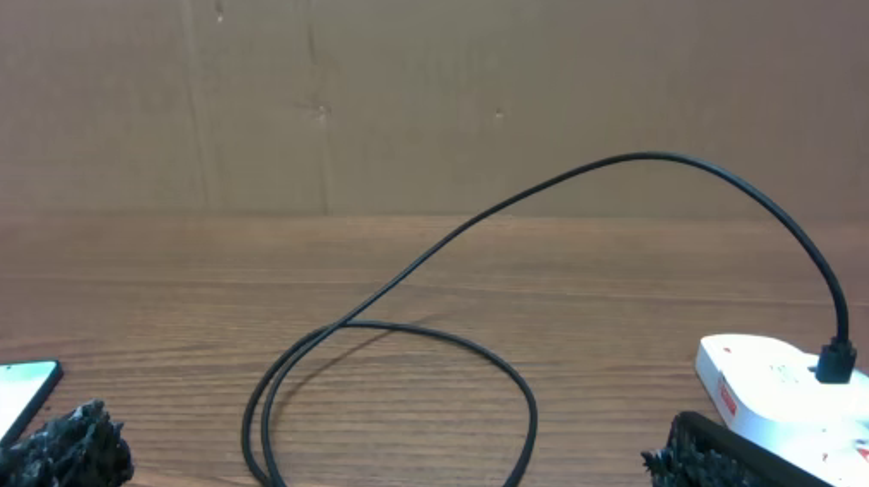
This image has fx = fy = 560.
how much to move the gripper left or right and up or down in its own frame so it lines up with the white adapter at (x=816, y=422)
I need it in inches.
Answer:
Move the gripper 8.0 inches to the right and 4.9 inches down.
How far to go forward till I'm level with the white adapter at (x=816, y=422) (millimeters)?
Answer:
The white adapter at (x=816, y=422): 136 millimeters.
